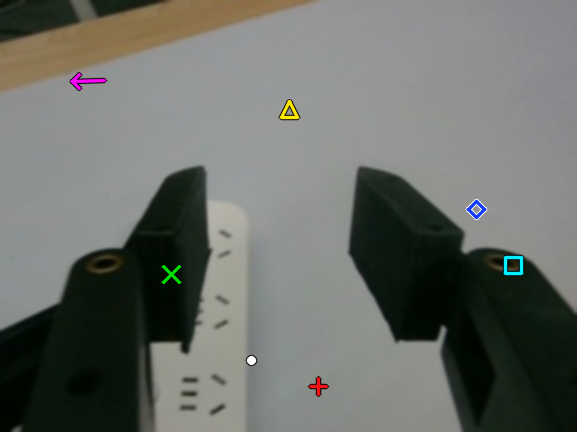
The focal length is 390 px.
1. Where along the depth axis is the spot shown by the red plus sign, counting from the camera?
around 231 millimetres
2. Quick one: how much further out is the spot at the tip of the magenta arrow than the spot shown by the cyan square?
around 252 millimetres
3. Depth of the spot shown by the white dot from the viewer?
around 233 millimetres
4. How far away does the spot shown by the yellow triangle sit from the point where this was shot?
around 350 millimetres
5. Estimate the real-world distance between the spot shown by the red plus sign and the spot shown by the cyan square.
around 180 millimetres
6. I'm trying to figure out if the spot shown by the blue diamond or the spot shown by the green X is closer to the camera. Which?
the spot shown by the green X
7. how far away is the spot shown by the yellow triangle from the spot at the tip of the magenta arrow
around 193 millimetres
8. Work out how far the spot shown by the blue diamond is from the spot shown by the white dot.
around 209 millimetres
